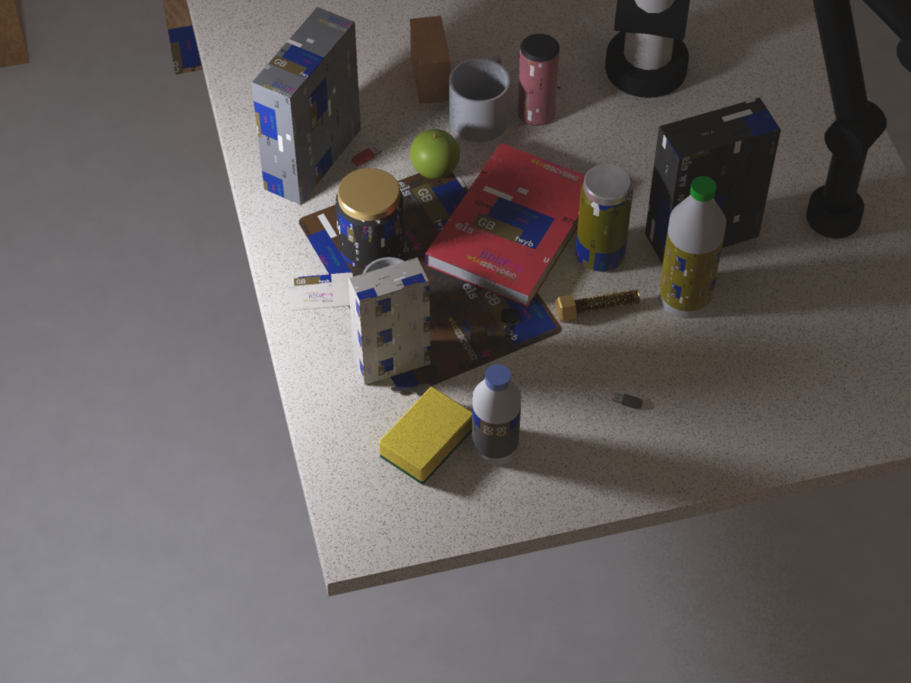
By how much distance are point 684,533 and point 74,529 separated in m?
1.016

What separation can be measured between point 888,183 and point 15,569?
1531 millimetres

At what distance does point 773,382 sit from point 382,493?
0.518 meters

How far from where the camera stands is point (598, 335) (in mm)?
2425

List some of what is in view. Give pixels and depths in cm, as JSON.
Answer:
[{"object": "box", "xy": [307, 105], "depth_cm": 244.2}, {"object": "key", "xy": [509, 319], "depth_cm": 243.6}]

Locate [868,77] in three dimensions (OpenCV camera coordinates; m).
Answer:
(0.823, -0.528, 3.767)

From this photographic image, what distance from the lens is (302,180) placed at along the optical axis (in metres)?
2.525

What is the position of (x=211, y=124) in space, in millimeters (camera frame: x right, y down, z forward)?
(-477, -425, 3686)

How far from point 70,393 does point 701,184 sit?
4.718 feet

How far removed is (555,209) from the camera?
251.9cm

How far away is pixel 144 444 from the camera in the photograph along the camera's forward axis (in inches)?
127.72

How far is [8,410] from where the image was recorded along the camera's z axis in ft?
10.778

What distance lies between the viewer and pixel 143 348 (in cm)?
336.5

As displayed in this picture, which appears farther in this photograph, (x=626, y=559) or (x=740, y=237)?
(x=626, y=559)

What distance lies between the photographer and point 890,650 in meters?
3.015

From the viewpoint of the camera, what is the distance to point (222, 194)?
3579 mm

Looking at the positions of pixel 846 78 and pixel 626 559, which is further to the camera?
pixel 626 559
